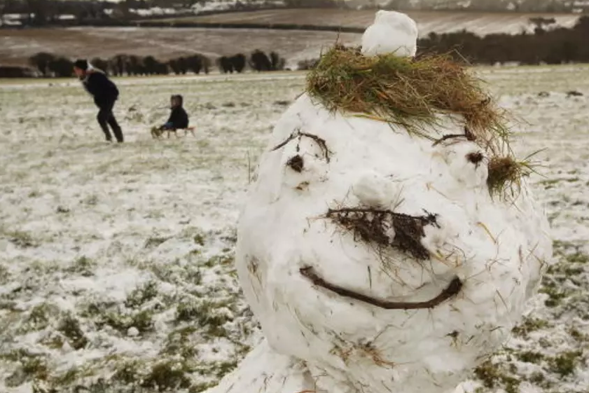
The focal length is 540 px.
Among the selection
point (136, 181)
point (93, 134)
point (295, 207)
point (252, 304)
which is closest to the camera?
point (295, 207)

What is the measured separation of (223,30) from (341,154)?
3957cm

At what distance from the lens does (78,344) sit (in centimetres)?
446

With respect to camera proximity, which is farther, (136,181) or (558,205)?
(136,181)

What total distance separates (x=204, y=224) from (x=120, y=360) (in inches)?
110

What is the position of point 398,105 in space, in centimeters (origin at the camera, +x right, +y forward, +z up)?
(41, 211, 36)

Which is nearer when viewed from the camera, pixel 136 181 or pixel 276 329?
pixel 276 329

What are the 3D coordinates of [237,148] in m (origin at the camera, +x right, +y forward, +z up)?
(-1.16, 10.96, 0.98)

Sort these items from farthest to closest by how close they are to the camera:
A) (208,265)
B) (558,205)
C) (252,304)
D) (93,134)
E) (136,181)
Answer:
(93,134) > (136,181) > (558,205) > (208,265) > (252,304)

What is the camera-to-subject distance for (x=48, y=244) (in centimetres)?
644

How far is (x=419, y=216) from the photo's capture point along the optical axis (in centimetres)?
186

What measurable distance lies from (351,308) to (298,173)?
0.54m

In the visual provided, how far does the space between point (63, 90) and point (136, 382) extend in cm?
2020

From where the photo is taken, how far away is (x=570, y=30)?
34188 mm

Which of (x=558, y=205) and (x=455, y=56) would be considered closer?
(x=455, y=56)

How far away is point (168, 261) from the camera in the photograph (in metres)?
5.81

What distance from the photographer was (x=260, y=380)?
246cm

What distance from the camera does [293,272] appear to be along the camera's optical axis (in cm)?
194

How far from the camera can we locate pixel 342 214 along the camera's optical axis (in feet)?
6.24

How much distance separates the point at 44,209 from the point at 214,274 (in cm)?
348

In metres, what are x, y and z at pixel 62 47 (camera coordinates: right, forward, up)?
(-12.92, 30.46, 8.32)

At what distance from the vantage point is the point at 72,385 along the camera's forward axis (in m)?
3.95

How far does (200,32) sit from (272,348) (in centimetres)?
3859
